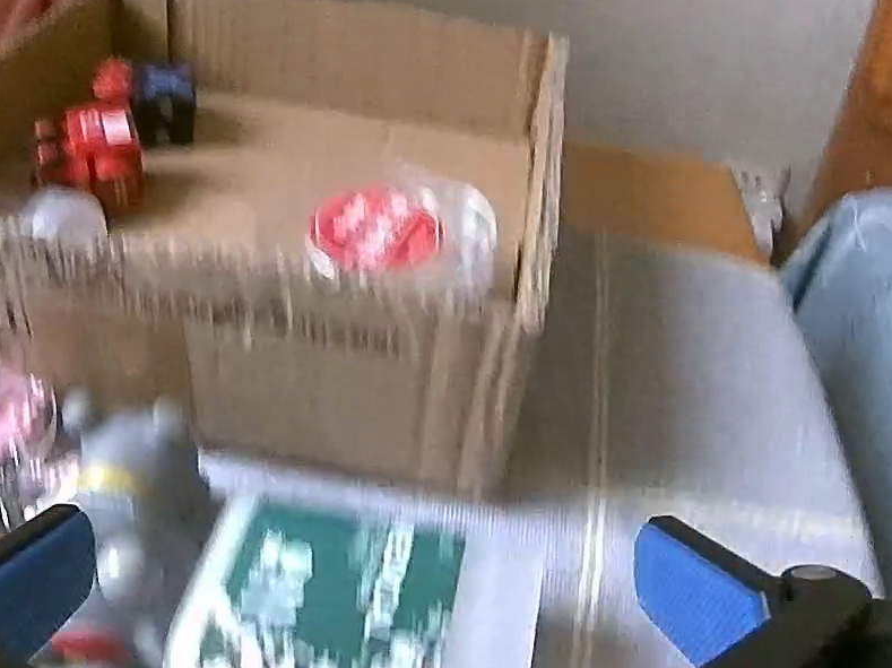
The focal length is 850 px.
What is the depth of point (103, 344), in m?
0.251
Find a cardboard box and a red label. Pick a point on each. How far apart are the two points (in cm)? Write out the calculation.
Cardboard box: at (204, 304), depth: about 23.3 cm
Red label: at (361, 227), depth: about 28.4 cm
Gap in the image plane: about 5.1 cm
Depth gap = 28.4 - 23.3 = 5.1 cm
Straight-line distance = sqrt(gap in the image plane^2 + depth gap^2) = sqrt(5.1^2 + 5.1^2) = 7.2 cm
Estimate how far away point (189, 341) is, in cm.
24.3
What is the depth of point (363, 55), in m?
0.432
